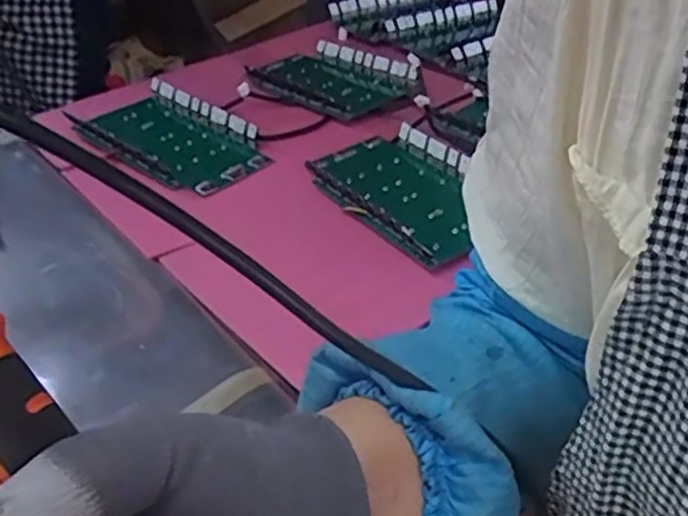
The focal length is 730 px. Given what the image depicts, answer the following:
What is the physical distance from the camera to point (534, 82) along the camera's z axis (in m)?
0.292

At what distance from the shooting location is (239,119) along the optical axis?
3.466ft

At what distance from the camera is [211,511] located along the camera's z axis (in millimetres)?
219

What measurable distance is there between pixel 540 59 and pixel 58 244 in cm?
70.2

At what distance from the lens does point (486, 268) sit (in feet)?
1.169

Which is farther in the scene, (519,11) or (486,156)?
(486,156)

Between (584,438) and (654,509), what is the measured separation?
3.4 centimetres

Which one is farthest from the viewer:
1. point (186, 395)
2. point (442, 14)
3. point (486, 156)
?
point (442, 14)

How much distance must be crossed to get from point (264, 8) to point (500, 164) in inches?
84.27

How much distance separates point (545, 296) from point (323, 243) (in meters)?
0.523

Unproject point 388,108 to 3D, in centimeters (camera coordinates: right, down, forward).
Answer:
(6.6, -21.7, 106.5)

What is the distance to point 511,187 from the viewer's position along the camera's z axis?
327mm

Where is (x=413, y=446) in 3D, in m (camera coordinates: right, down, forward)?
(0.028, 0.074, 0.285)

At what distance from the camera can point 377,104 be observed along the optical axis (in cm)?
107.8

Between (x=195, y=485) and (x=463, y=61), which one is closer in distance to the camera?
(x=195, y=485)

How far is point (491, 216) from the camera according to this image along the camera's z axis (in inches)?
13.86

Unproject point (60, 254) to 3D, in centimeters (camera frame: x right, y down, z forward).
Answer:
(-30.9, -0.3, 84.5)

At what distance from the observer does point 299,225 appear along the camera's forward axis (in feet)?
2.864

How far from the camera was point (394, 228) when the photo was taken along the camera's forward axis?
76.2 centimetres

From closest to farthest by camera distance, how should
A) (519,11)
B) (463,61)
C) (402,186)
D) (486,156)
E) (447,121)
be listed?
(519,11)
(486,156)
(402,186)
(447,121)
(463,61)

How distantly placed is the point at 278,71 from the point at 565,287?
97.7 cm

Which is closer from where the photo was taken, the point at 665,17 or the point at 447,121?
the point at 665,17

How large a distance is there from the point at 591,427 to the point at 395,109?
2.771 ft
